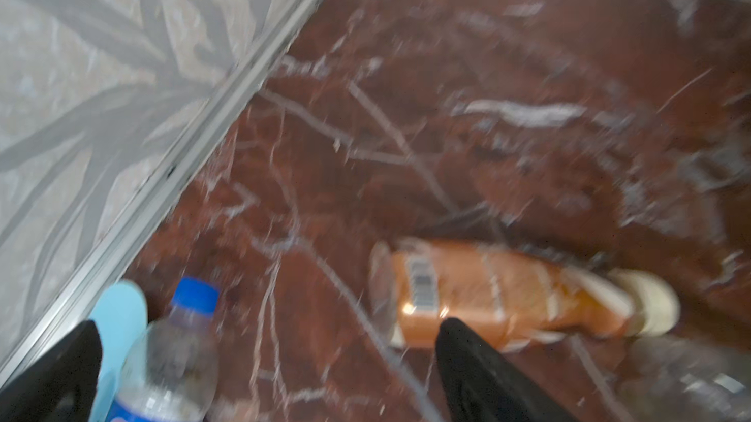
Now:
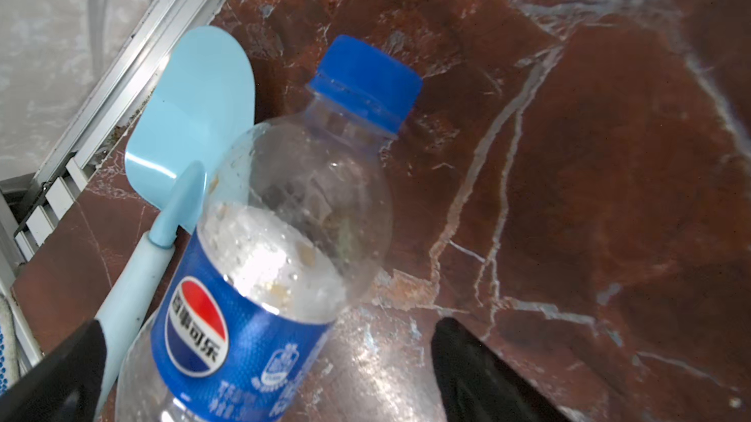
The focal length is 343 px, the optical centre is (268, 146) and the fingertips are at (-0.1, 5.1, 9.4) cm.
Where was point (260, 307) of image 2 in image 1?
out of view
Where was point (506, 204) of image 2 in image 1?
[276, 341]
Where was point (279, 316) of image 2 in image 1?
out of view
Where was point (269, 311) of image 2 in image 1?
out of view
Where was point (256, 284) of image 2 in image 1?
[150, 407]
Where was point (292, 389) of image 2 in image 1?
out of view
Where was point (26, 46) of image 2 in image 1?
out of view
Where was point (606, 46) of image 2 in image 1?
[293, 259]
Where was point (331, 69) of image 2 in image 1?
[178, 292]
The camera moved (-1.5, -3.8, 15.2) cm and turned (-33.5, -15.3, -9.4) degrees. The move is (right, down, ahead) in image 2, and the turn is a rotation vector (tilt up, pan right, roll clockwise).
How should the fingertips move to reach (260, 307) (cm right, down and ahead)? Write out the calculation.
In image 1: out of view, so can't triangulate
Estimated depth ≈ 9.5 cm
Right of the camera ≈ -0.2 cm
Down from the camera ≈ 4.2 cm
Offset = (right, down, depth) − fingertips = (-0.2, 4.2, 9.5) − (-0.1, 5.1, 9.4) = (-0.1, -0.9, 0.1) cm
Would closing now pinch that exact spot? maybe
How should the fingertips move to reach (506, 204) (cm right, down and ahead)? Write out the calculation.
In image 1: (276, 341)
Lens distortion: small
Corrected for the turn = (276, 341) rotated by (33.5, 15.3, 9.4) degrees = (352, 131)
Disparity in x = 352 − 506 = -154 px
Pixels from centre = 352 − 268 = 84 px
Depth = (focal length × move right − pixels from centre × move ahead) / disparity = (343 × (-1.5) − 84 × 15.2) / (-154) = (-514.5 − 1276.8) / (-154) = -1791.3 / (-154) = 11.6 cm
Right of the camera = (x − centre x) × depth / focal length = (506 − 268) × 11.6 / 343 = 8.0 cm
Down from the camera = (y − centre y) × depth / focal length = (204 − 146) × 11.6 / 343 = 2.0 cm
Offset = (right, down, depth) − fingertips = (8.0, 2.0, 11.6) − (-0.1, 5.1, 9.4) = (8.1, -3.1, 2.2) cm
Would closing now pinch that exact spot? no
